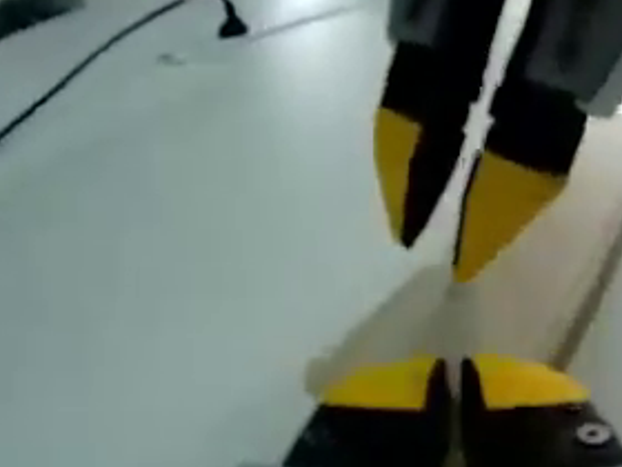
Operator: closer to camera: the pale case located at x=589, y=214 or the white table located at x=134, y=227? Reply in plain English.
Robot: Looks like the pale case.
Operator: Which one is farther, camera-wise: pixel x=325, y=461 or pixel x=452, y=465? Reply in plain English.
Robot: Pixel x=452, y=465, I'd say.
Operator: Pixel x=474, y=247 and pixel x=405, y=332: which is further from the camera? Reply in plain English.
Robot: Pixel x=405, y=332 is deeper.
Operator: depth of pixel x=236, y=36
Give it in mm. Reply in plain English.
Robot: Roughly 506 mm from the viewpoint.
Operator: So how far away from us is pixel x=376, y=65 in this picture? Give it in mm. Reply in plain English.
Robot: 402 mm.
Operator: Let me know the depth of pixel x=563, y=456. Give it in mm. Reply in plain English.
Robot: It's about 62 mm away.
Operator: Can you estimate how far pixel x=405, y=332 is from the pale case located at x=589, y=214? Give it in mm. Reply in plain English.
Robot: approx 121 mm
